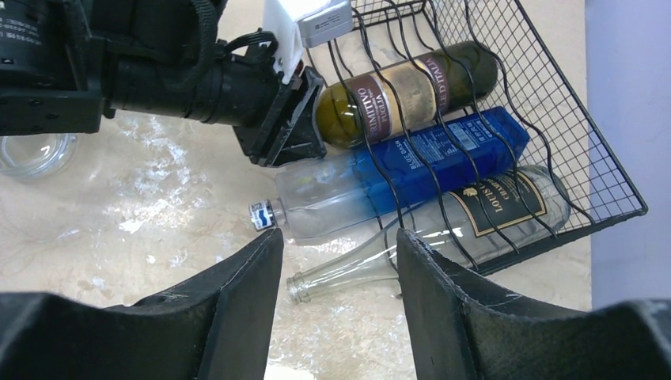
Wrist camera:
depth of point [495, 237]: 33.6 cm.
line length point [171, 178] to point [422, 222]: 30.4 cm.
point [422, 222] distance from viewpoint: 35.8 cm.
